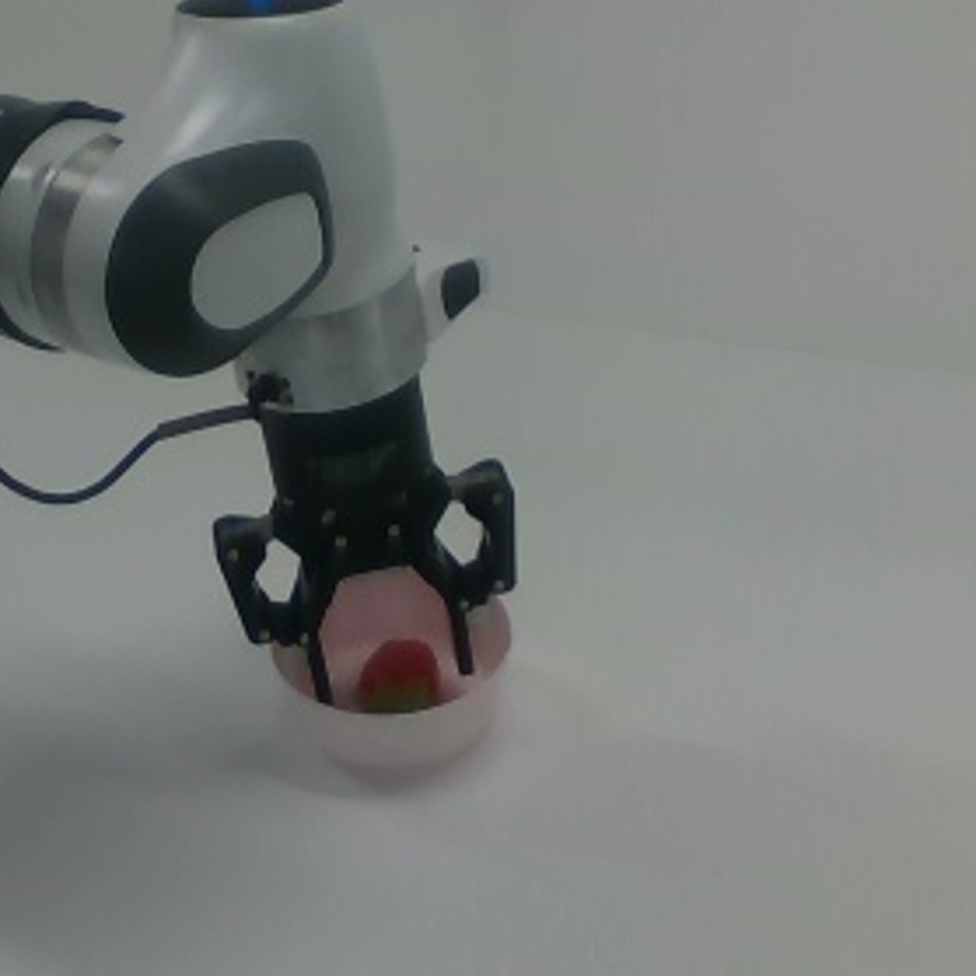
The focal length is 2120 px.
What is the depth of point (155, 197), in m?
0.803
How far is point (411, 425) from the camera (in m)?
0.940
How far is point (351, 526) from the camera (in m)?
0.976
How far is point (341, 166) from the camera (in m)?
0.863
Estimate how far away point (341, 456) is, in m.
0.930
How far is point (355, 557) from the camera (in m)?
0.984
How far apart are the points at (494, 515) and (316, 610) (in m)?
0.094
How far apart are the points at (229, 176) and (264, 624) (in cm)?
26.6
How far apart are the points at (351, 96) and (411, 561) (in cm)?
23.5
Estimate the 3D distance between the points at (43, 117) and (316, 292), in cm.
13.4
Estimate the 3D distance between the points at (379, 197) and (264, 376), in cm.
9.2
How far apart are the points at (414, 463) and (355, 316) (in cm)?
8.8
